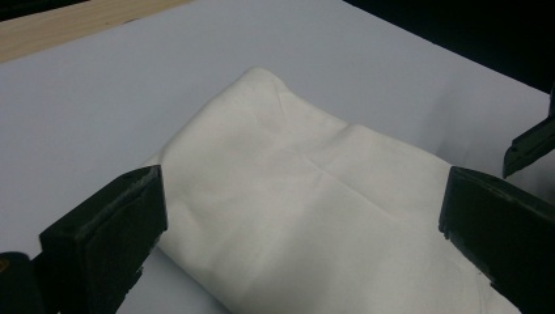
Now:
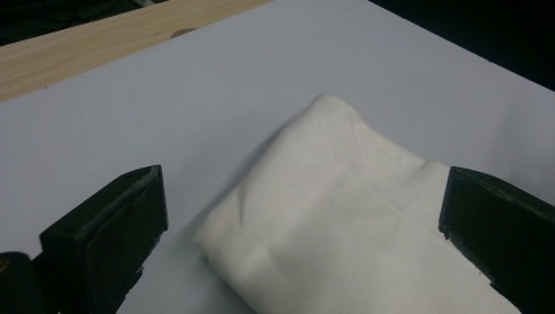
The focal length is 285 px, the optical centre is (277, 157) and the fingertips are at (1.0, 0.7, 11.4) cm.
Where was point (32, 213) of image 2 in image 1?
out of view
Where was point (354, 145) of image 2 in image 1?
[279, 112]
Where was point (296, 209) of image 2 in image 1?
[218, 169]
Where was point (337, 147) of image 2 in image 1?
[261, 113]
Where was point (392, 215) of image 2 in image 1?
[312, 172]
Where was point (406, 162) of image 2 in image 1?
[329, 126]
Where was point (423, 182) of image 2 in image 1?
[344, 142]
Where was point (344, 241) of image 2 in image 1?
[265, 196]
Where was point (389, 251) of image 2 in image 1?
[308, 204]
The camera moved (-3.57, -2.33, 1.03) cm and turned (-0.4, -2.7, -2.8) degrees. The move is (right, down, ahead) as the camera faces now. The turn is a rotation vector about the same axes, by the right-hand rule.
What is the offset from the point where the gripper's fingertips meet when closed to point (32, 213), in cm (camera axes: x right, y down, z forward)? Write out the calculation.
Same point in image 1: out of view, so can't triangulate
Estimated depth ≈ 14.9 cm
Right of the camera ≈ -13.0 cm
Down from the camera ≈ 3.0 cm
Offset = (right, down, depth) − fingertips = (-13.0, 3.0, 14.9) − (1.0, 0.7, 11.4) = (-14.0, 2.3, 3.5) cm
Between the fingers? no
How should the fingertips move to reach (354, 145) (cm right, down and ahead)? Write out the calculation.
Same point in image 1: (279, 112)
Lens distortion: small
Corrected for the turn = (279, 112) rotated by (0.4, 2.7, 2.8) degrees = (295, 110)
Shift in x = 295 − 354 = -59 px
Pixels from centre = 295 − 277 = 18 px
Depth = (focal length × move right − pixels from centre × move ahead) ÷ shift = (285 × (-3.57) − 18 × 1.03) ÷ (-59) = (-1017.45 − 18.54) ÷ (-59) = -1035.99 ÷ (-59) = 17.6 cm
Right of the camera = (x − centre x) × depth ÷ focal length = (354 − 277) × 17.6 ÷ 285 = 4.8 cm
Down from the camera = (y − centre y) × depth ÷ focal length = (145 − 157) × 17.6 ÷ 285 = -0.7 cm
Offset = (right, down, depth) − fingertips = (4.8, -0.7, 17.6) − (1.0, 0.7, 11.4) = (3.8, -1.4, 6.2) cm
Between the fingers? no
